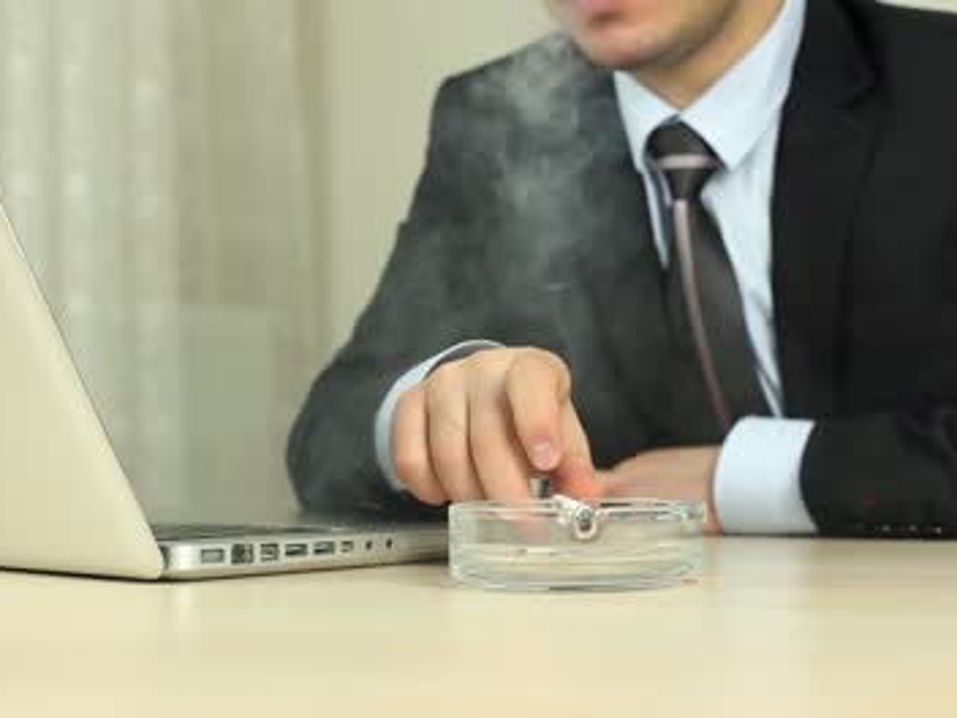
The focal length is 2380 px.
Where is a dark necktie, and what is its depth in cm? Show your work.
Location: (705, 278)
Edge pixels: (670, 126), (735, 420)
Size in pixels = sqrt((735 - 670)**2 + (420 - 126)**2) = 301 px
Real size ~ 25.8 cm
Depth = focal length * real size / size in pixels = 2380 * 25.8 / 301 = 204.0 cm
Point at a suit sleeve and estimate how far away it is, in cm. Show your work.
Location: (395, 333)
Edge pixels: (324, 501), (455, 82)
Size in pixels = sqrt((455 - 324)**2 + (501 - 82)**2) = 439 px
Real size ~ 29.2 cm
Depth = focal length * real size / size in pixels = 2380 * 29.2 / 439 = 158.3 cm
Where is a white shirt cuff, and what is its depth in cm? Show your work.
Location: (395, 401)
Edge pixels: (376, 455), (460, 344)
Size in pixels = sqrt((460 - 376)**2 + (455 - 344)**2) = 139 px
Real size ~ 8.1 cm
Depth = focal length * real size / size in pixels = 2380 * 8.1 / 139 = 138.7 cm
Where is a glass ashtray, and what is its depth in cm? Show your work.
Location: (575, 542)
Edge pixels: (449, 545), (702, 542)
Size in pixels = sqrt((702 - 449)**2 + (545 - 542)**2) = 253 px
Real size ~ 11.5 cm
Depth = focal length * real size / size in pixels = 2380 * 11.5 / 253 = 108.2 cm
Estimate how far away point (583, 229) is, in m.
2.044
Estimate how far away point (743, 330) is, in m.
2.048
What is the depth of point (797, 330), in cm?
201.7
